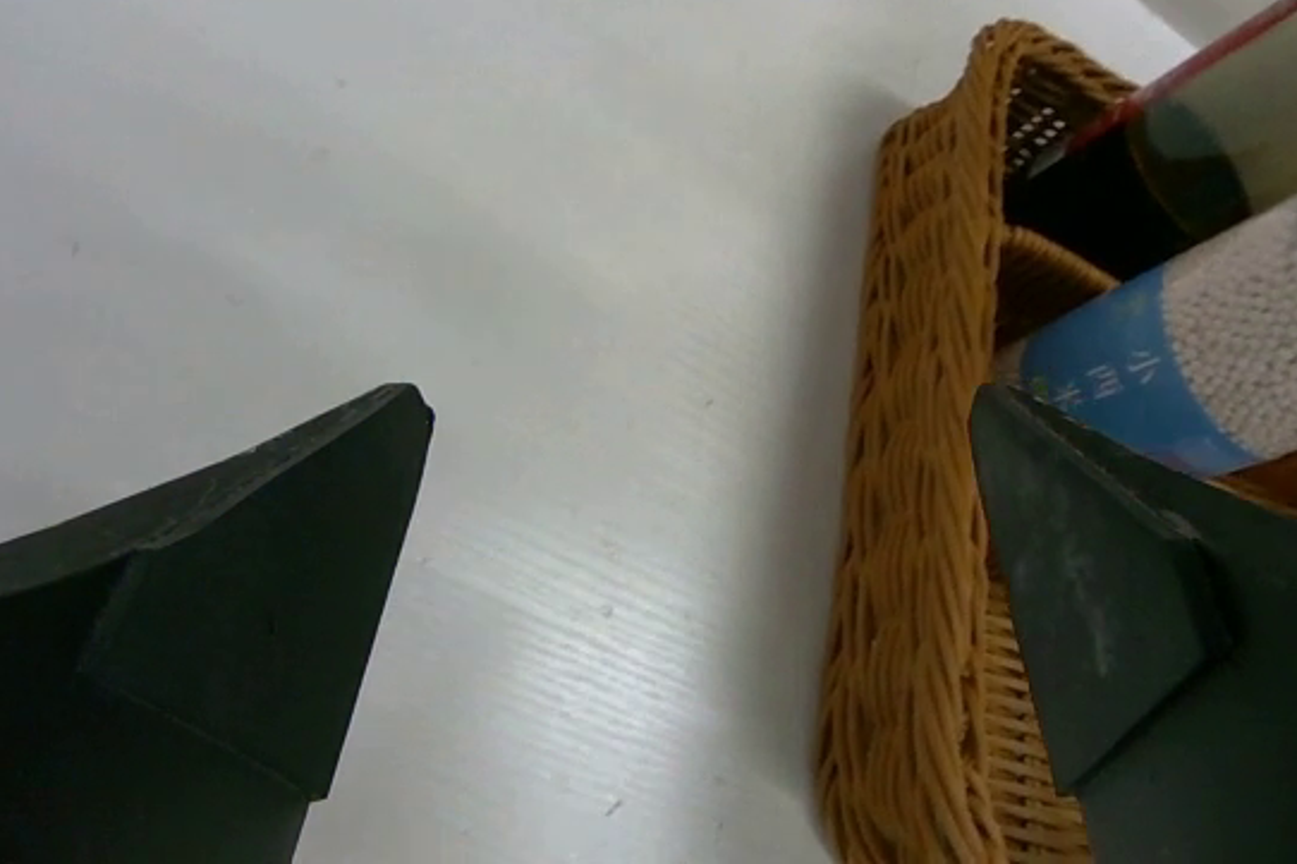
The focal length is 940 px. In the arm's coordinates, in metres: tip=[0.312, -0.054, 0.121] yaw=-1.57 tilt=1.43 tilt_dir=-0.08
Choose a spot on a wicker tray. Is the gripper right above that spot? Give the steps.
Wicker tray: pixel (929, 750)
Where the gripper would land: (482, 558)
Error right in the picture ≈ 0.086 m
Error up in the picture ≈ -0.044 m
Picture right, in the arm's axes = (cos(yaw), sin(yaw)) = (cos(-1.57), sin(-1.57)) = (0.001, -1.000)
Picture up, in the arm's axes = (-sin(yaw), cos(yaw)) = (1.000, 0.001)
Move = error right × picture right + error up × picture up = 0.086 × (0.001, -1.000) + (-0.044) × (1.000, 0.001) = (-0.044, -0.086) m
New position = tip + move = (0.312, -0.054) + (-0.044, -0.086) = (0.268, -0.140) m
Distance to move = √((-0.044)² + (-0.086)²) = 0.097 m
Lined up (within 0.02 m)? 0.097 ≥ 0.02, so no
